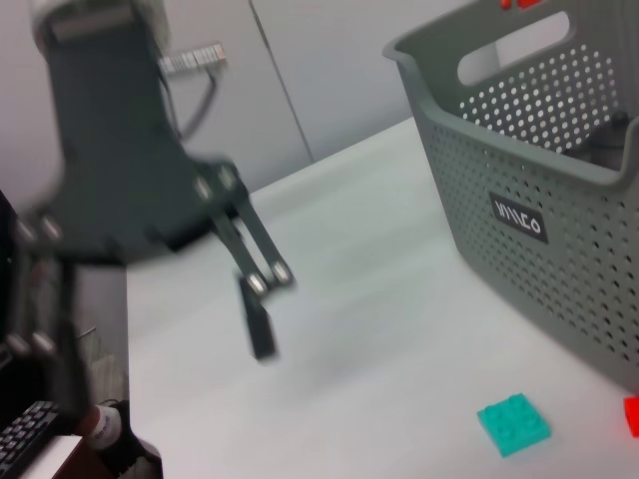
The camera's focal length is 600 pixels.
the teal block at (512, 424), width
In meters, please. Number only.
0.033
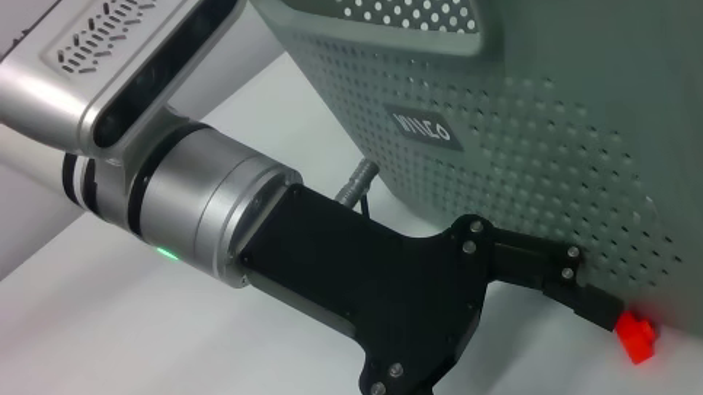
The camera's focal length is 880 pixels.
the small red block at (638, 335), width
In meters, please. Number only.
0.016
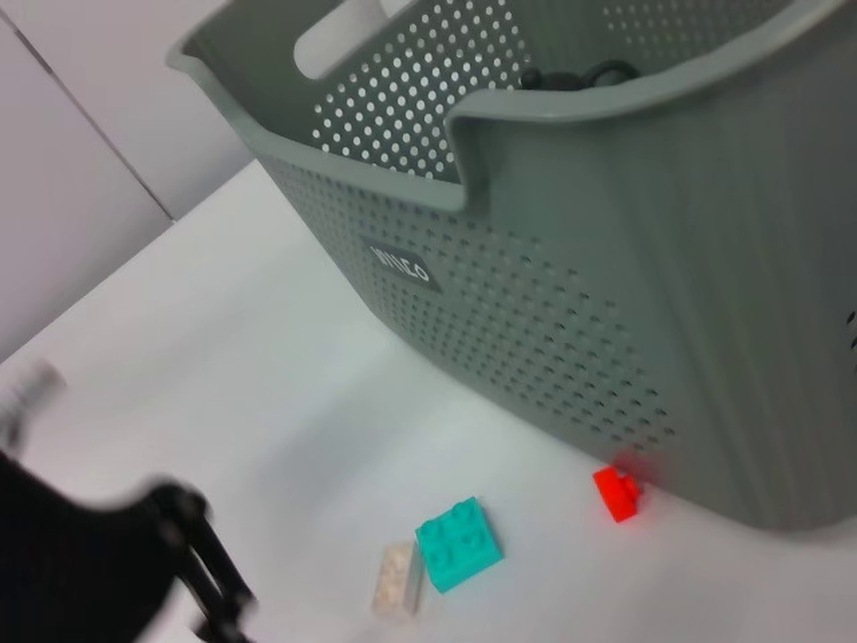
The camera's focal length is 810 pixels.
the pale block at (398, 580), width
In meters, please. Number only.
0.021
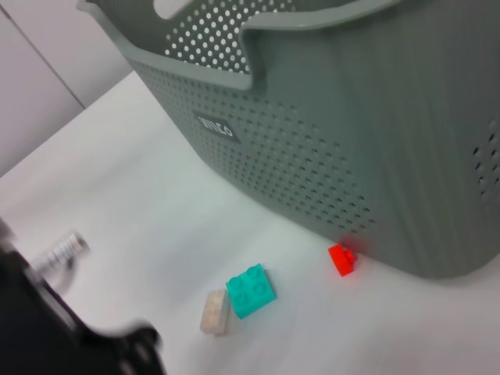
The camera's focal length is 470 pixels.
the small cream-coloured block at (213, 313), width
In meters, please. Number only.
0.021
